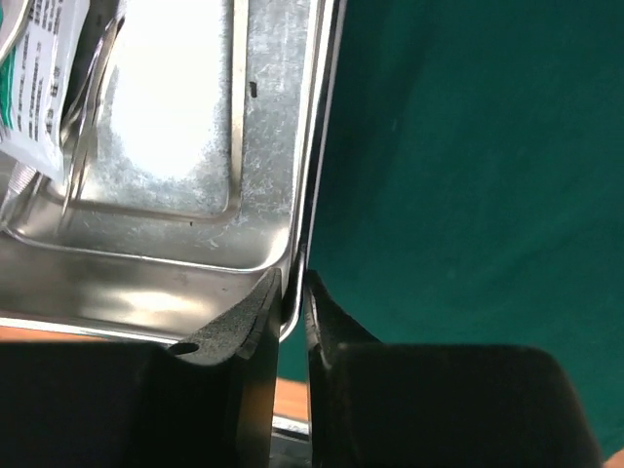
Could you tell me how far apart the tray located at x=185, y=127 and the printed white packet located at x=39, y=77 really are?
approx. 5.1 centimeters
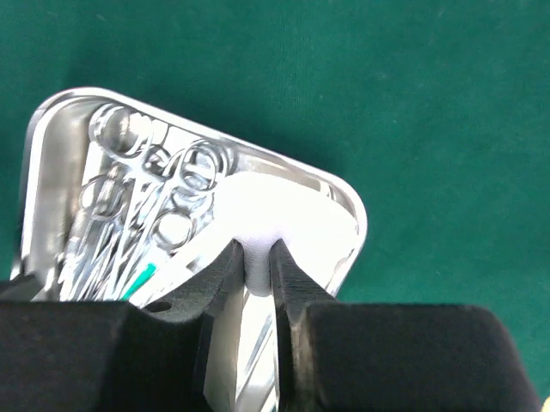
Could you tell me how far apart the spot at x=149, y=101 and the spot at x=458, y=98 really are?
approx. 17.2 centimeters
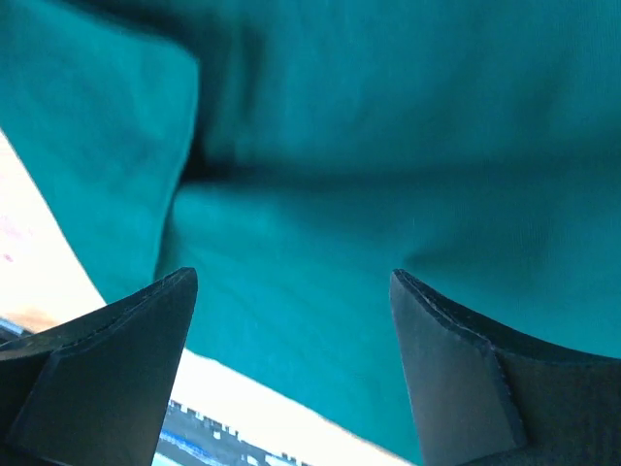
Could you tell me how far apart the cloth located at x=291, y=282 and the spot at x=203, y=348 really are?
approx. 12.9 centimeters
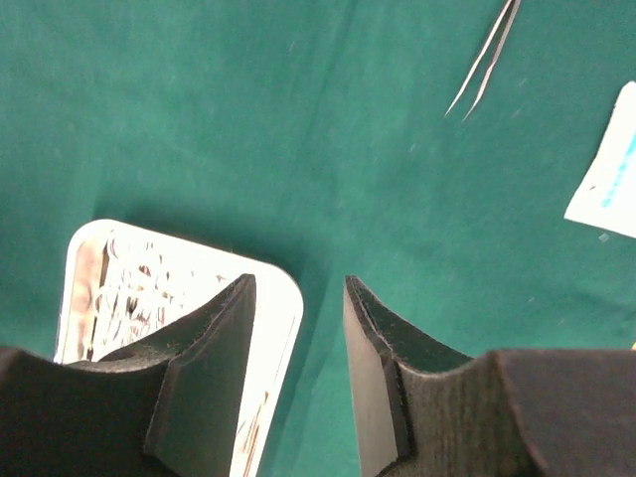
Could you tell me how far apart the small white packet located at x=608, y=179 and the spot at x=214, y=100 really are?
approx. 27.9 centimeters
